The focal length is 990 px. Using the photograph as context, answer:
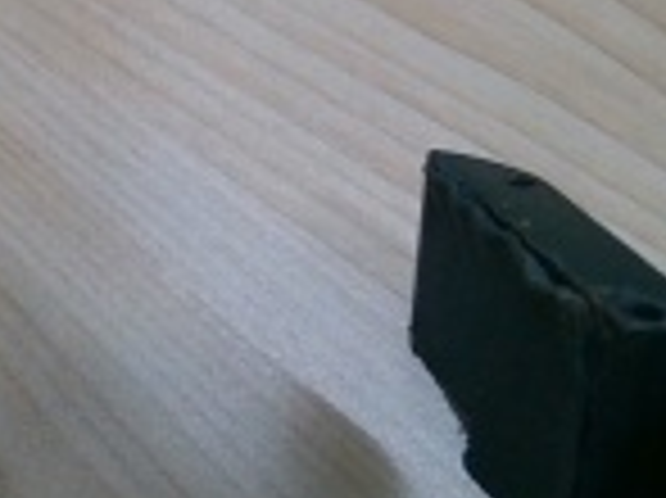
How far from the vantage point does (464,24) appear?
0.543 feet

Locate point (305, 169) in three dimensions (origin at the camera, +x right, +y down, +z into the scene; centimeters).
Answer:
(-0.4, -1.1, 14.3)

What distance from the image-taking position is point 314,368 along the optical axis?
0.416 feet

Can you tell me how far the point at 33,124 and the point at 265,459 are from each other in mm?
57

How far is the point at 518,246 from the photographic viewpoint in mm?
84

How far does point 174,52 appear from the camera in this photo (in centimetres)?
14.9

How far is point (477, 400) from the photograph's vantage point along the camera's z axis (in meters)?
0.091

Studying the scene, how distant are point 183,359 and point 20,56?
0.178 feet

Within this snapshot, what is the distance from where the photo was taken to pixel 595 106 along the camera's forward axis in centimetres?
16.2

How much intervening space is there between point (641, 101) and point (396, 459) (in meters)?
0.075

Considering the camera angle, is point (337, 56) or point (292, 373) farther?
point (337, 56)

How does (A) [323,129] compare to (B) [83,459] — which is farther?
(A) [323,129]

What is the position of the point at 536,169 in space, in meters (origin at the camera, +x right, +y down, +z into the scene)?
(0.029, -0.012, 0.153)

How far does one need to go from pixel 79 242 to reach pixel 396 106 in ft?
0.176

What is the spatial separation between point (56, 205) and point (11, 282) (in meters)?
0.013

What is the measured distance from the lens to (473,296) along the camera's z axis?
90 millimetres

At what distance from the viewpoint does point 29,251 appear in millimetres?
125

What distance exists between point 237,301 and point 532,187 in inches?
1.90

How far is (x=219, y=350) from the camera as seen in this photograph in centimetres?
12.5

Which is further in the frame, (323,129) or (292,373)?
(323,129)

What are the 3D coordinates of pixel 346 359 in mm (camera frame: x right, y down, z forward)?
(1, 14, 129)
